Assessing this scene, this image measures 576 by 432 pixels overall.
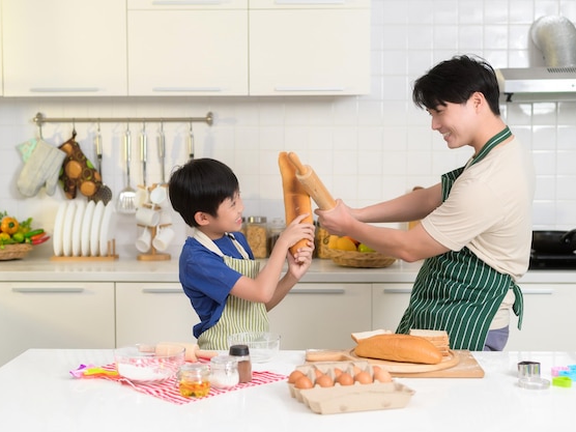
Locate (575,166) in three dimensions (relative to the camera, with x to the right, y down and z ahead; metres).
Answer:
(1.39, -0.24, 3.98)

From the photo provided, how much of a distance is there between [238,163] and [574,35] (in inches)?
65.9

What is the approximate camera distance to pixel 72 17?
3689mm

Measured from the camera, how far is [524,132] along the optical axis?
399 cm

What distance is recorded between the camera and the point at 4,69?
3725 millimetres

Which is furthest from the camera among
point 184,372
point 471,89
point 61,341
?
point 61,341

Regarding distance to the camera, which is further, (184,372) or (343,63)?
(343,63)

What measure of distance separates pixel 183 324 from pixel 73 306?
48 cm

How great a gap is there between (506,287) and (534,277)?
1.16 metres

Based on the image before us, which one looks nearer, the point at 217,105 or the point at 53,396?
the point at 53,396

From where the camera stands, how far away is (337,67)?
364 centimetres

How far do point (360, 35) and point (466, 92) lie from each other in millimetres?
1435

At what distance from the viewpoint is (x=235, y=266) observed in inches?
92.9

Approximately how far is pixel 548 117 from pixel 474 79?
1874mm

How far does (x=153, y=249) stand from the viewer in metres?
3.92

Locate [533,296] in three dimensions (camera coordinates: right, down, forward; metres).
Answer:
(1.02, 0.33, 3.42)

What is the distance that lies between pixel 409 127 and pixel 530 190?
1.71 metres

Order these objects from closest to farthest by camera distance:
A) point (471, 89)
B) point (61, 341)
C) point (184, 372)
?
point (184, 372) → point (471, 89) → point (61, 341)

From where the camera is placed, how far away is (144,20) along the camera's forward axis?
3667 mm

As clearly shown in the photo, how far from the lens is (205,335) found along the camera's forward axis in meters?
2.31

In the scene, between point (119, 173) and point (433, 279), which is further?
point (119, 173)

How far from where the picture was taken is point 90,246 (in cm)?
395

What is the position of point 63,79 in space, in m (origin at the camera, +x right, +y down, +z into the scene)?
(-1.00, -0.61, 3.71)
